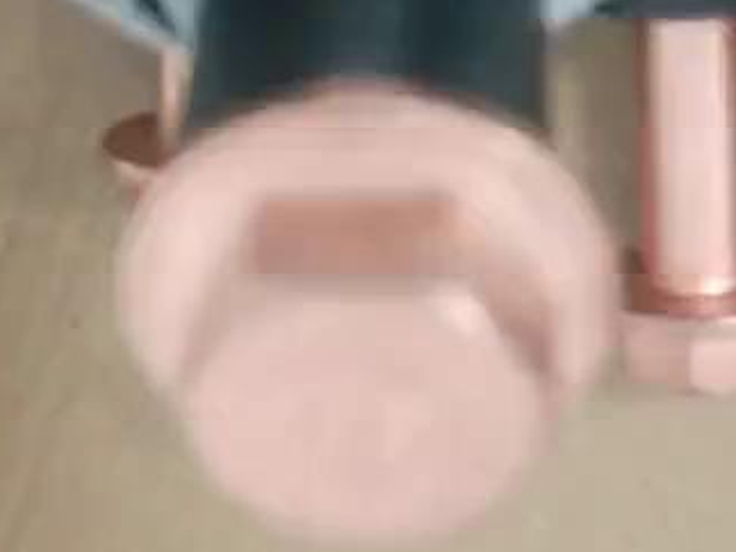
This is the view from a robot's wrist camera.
3D distance between point 659,400 and point 265,544:
0.069 m
point 532,516 camera distance:
0.181 m
Distance (point 532,516, point 160,537):
0.062 m
point 160,537 z distance from camera:
0.176 m
depth reading for point 35,500:
0.175 m
point 689,548 distance from viewpoint:
0.182 m
